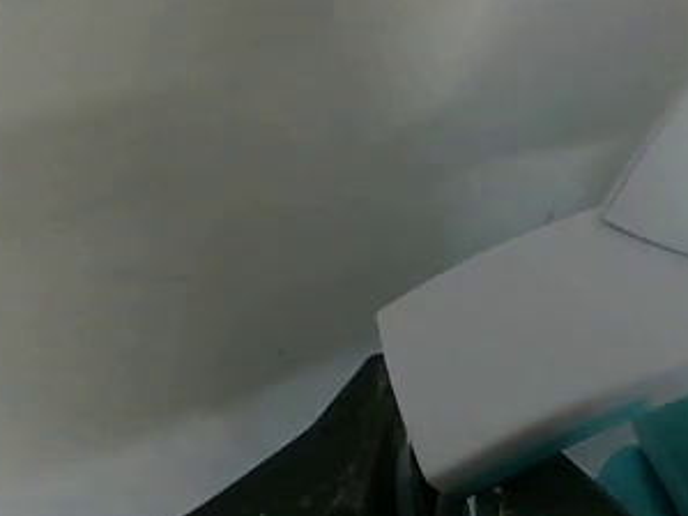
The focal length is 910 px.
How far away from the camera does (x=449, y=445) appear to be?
0.093 meters

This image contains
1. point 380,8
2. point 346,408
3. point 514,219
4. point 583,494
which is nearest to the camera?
point 583,494

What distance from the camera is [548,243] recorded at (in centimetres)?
11.1

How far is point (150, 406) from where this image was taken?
142mm

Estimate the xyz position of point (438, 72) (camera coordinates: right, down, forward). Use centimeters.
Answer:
(1.5, -2.9, 14.3)

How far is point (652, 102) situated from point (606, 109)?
0.011m

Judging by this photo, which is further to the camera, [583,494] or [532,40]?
[532,40]

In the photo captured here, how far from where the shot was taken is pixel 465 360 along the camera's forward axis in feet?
0.336

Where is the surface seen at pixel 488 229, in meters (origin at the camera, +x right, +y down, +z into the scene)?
(0.026, -0.005, 0.158)

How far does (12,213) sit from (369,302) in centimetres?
5.7

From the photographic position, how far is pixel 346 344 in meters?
0.154

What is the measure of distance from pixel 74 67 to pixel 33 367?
0.042m

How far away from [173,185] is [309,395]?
0.144 feet

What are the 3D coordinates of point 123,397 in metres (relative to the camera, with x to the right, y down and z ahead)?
(-0.032, 0.021, 0.139)

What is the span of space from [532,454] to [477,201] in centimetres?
7.2

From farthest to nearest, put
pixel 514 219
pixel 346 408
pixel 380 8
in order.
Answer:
pixel 514 219 → pixel 380 8 → pixel 346 408

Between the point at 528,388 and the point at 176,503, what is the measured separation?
0.078 metres

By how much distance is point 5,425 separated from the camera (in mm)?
133

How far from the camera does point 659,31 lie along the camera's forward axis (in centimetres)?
15.9

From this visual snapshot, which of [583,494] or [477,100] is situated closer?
[583,494]

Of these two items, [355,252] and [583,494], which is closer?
[583,494]

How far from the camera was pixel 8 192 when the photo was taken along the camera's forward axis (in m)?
0.122

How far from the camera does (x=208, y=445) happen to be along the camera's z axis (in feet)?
0.489
